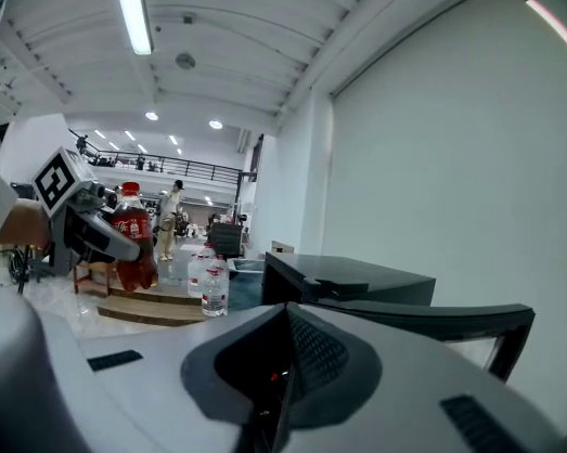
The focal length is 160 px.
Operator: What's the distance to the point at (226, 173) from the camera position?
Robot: 5.855 m
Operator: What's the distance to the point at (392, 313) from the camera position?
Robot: 0.146 m
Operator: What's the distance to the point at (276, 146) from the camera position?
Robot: 2.217 m
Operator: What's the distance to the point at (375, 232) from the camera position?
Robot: 0.838 m
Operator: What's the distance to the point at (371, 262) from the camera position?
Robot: 0.842 m
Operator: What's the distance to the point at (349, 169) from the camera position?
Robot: 1.082 m
